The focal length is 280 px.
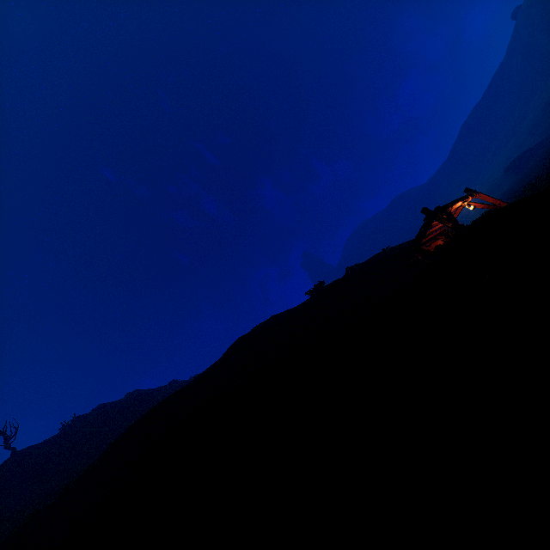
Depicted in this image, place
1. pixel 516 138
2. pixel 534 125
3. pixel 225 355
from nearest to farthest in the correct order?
pixel 225 355, pixel 534 125, pixel 516 138

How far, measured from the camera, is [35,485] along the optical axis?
70.3 feet

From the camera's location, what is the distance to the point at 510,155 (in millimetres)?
63094

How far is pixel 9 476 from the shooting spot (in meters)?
23.3

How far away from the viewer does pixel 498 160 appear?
2842 inches

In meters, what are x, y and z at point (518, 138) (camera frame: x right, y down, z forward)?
(56.98, -31.85, 64.31)

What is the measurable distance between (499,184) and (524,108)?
32604 millimetres

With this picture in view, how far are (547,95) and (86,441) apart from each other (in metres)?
94.9

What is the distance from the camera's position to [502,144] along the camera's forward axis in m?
77.1

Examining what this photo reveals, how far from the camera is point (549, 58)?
2408 inches

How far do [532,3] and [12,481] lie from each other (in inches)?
4688

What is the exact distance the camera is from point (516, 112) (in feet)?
244

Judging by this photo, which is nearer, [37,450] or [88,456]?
[88,456]

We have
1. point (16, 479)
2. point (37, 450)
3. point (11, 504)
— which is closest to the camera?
point (11, 504)

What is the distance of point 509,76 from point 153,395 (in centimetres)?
11909

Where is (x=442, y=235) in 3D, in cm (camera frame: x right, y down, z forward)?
(905, -212, 1488)

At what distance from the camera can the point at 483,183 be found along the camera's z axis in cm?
7362

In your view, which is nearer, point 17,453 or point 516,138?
point 17,453

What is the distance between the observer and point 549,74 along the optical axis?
6103 cm

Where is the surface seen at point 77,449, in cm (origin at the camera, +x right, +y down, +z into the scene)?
(-1746, 1541, 2434)

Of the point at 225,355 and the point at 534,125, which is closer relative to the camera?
the point at 225,355

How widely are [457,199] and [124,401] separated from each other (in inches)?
1428

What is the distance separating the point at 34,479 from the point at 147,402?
1013 centimetres
